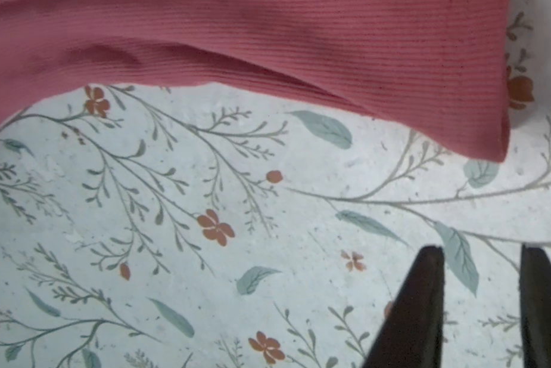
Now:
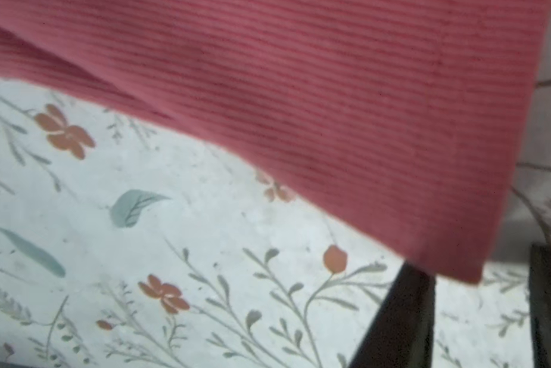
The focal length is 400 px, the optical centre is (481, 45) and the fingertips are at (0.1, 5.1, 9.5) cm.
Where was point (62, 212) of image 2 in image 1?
[202, 285]
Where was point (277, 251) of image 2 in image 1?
[352, 308]
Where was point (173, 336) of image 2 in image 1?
out of view
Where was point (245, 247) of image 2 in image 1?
[329, 306]
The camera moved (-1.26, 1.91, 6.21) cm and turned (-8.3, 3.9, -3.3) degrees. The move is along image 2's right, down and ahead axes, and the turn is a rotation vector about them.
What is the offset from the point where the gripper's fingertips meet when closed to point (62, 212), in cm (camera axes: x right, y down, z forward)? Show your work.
In image 1: (202, 285)
Lens distortion: small
With the camera's turn undone = (202, 285) rotated by (8.3, -3.9, 3.3) degrees = (170, 205)
Shift in x = 170 - 62 = 108 px
Pixels from centre = 170 - 481 = -311 px
Depth = (focal length · move right - pixels from centre · move ahead) / shift = (400 · (-1.26) - (-311) · 6.21) / 108 = (-504 - (-1931.31)) / 108 = 1427.31 / 108 = 13.2 cm
Right of the camera ≈ -13.9 cm
Down from the camera ≈ 5.1 cm
Offset = (right, down, depth) - fingertips = (-13.9, 5.1, 13.2) - (0.1, 5.1, 9.5) = (-14.0, 0.0, 3.7) cm
Between the fingers? no
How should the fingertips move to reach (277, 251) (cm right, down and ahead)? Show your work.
In image 1: (352, 308)
Lens distortion: small
With the camera's turn undone = (352, 308) rotated by (8.3, -3.9, 3.3) degrees = (320, 229)
Shift in x = 320 - 277 = 43 px
Pixels from centre = 320 - 481 = -161 px
Depth = (focal length · move right - pixels from centre · move ahead) / shift = (400 · (-1.26) - (-161) · 6.21) / 43 = (-504 - (-999.81)) / 43 = 495.81 / 43 = 11.5 cm
Right of the camera ≈ -5.9 cm
Down from the camera ≈ 5.5 cm
Offset = (right, down, depth) - fingertips = (-5.9, 5.5, 11.5) - (0.1, 5.1, 9.5) = (-6.0, 0.4, 2.0) cm
Between the fingers? no
